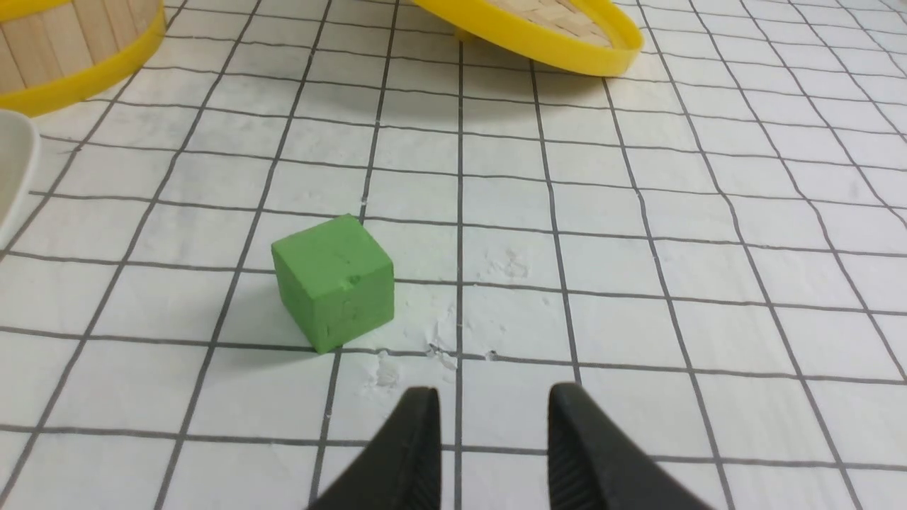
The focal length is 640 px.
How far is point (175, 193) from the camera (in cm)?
31.0
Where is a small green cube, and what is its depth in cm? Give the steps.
Position in the image: (331, 263)
Opposite edges: (310, 228), (363, 333)
Size in the image = √((363 − 310)² + (333 − 228)²) = 118 px
Real size ≈ 4.6 cm
Depth = focal length × real size ÷ size in the image = 640 × 4.6 ÷ 118 = 24.9 cm
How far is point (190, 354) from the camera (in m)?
0.246
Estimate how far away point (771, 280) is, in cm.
30.8
